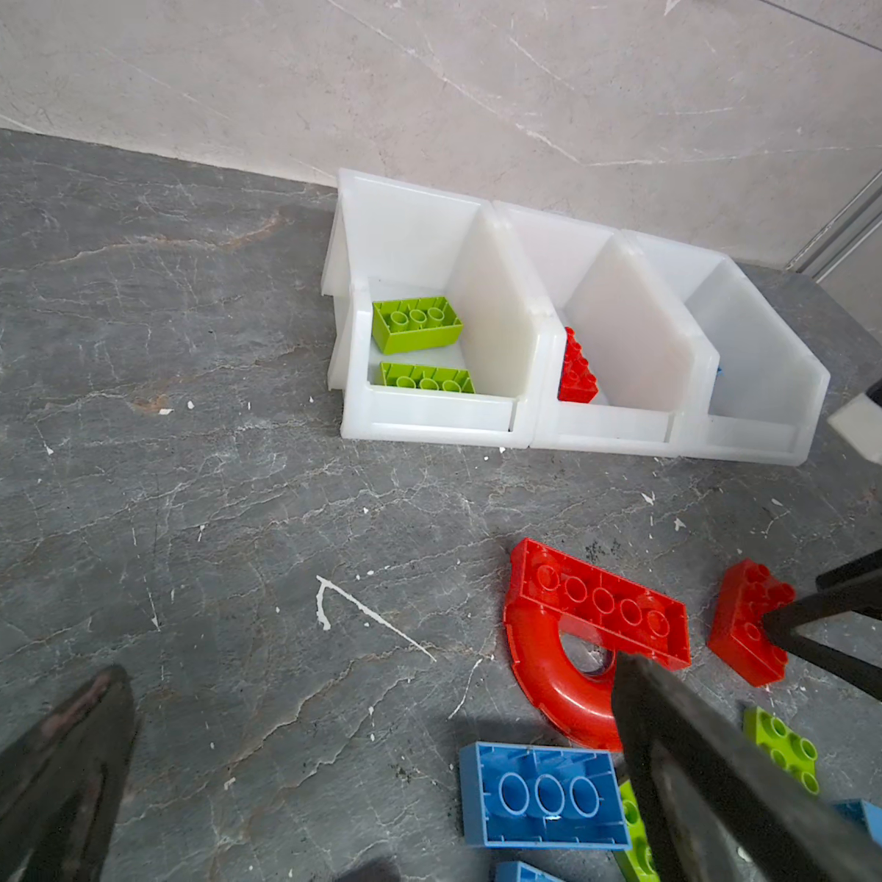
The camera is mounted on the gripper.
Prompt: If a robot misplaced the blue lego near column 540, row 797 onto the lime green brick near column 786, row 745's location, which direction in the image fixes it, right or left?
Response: Left.

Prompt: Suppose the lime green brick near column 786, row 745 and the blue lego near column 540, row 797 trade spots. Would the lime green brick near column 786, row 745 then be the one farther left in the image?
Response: Yes.

